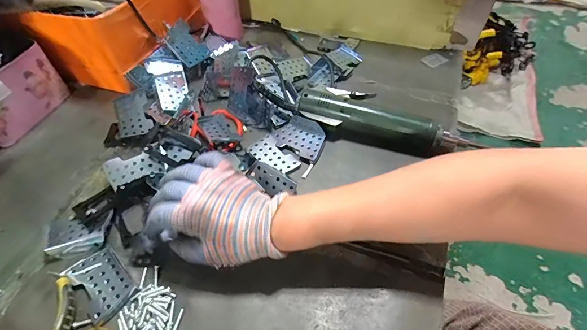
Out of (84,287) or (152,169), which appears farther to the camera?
(152,169)

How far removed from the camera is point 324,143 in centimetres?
44.5

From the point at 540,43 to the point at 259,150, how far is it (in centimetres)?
226.3

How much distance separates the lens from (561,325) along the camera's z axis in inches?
39.78

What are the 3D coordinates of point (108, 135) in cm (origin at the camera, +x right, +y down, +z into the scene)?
(-25.9, -4.1, 46.0)

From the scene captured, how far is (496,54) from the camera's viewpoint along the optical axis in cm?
171.3

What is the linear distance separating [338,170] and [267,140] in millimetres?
105

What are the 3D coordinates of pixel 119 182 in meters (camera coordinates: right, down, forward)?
(-0.207, 0.020, 0.392)

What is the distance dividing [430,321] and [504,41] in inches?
75.36

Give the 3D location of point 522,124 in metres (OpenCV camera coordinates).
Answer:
(1.046, -0.184, 1.505)

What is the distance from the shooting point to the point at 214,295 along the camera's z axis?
322mm

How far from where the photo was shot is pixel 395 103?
1.655 ft

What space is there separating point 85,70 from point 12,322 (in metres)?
0.364

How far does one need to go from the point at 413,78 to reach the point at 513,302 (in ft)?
3.069

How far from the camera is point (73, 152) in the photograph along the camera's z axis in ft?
1.472

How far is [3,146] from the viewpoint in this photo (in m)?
0.458

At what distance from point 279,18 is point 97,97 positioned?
1.156 ft

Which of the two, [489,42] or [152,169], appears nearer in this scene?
[152,169]

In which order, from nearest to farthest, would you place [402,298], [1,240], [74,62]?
[402,298] < [1,240] < [74,62]

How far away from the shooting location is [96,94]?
53.2 centimetres

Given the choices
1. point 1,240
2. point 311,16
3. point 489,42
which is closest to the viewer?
point 1,240

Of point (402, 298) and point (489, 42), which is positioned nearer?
point (402, 298)

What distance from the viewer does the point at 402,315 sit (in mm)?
308
